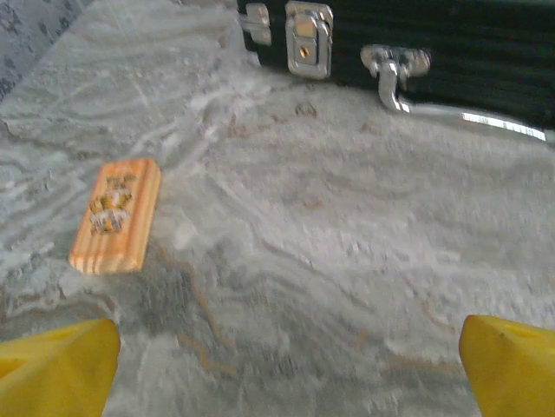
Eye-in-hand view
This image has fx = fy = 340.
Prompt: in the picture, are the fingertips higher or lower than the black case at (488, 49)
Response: Lower

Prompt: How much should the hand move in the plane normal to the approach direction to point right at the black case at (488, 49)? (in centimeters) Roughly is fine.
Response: Right: 10cm, up: 7cm

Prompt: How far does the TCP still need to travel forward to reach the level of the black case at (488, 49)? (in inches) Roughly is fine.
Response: 4in

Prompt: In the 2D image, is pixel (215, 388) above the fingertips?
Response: No

